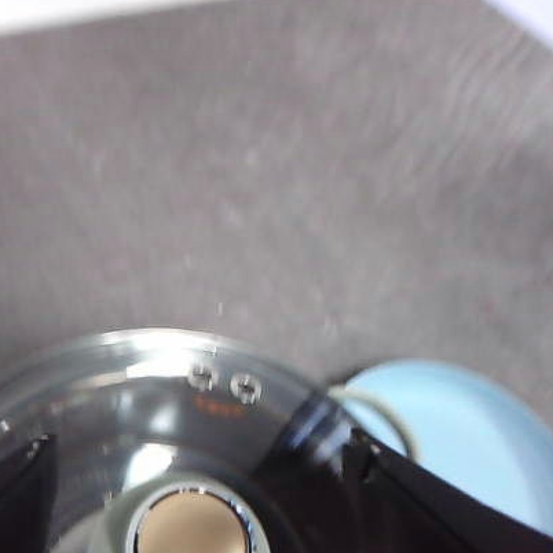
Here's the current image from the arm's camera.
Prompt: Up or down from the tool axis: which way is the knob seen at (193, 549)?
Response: Move down.

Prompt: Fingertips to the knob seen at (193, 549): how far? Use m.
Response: The gap is 0.092m.

